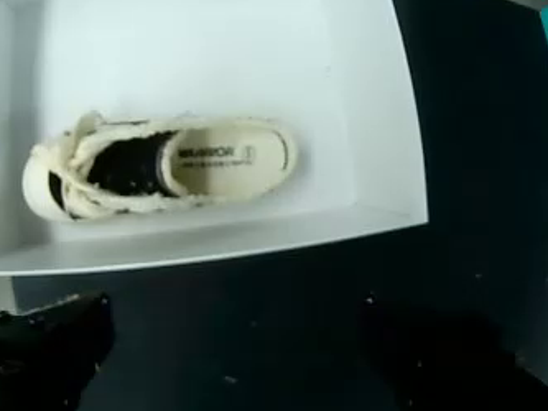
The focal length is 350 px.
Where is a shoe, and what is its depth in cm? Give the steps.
Location: (102, 170)
Opposite edges: (154, 120), (164, 210)
Size in the image = √((164 - 154)² + (210 - 120)²) = 91 px
Actual size ≈ 6.7 cm
Distance = focal length × actual size / size in the image = 350 × 6.7 / 91 = 25.8 cm
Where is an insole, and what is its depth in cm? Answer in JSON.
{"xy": [227, 160], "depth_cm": 31.4}
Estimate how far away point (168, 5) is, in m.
0.337
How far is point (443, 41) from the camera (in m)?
0.346
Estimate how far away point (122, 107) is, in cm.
33.8
